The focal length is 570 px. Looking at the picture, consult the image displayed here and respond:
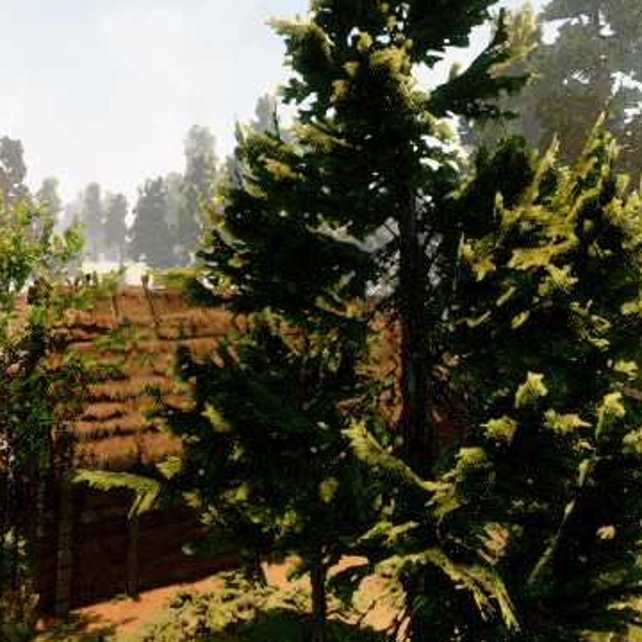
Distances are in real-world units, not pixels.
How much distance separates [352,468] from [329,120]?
142 inches

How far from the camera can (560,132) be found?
63151mm

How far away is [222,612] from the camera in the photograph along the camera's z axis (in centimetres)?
1493

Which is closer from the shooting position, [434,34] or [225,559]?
[434,34]

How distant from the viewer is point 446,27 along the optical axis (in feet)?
20.8

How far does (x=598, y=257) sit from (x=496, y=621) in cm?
284

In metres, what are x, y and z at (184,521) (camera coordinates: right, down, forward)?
(-3.78, 5.25, 16.43)

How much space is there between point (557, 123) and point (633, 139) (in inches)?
308

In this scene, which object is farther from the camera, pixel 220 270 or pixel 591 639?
pixel 591 639

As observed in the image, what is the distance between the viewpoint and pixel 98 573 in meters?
15.2

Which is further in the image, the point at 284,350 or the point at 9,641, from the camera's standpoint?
the point at 9,641

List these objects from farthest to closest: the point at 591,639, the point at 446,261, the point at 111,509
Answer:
the point at 111,509
the point at 446,261
the point at 591,639

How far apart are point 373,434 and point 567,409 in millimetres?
6482

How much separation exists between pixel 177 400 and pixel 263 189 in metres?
12.3

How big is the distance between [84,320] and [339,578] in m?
12.7

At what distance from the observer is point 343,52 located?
5.56m

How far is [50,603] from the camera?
14.6 m

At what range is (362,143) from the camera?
17.0 feet

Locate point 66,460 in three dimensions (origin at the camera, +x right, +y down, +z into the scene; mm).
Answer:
(-6237, 3273, 14275)

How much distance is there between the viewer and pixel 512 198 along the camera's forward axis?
6.51m

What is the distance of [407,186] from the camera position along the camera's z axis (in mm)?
6236

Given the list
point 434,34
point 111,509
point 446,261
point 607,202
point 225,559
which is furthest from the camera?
point 225,559

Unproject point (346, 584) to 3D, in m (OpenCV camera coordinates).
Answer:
(0.26, 2.92, 7.21)
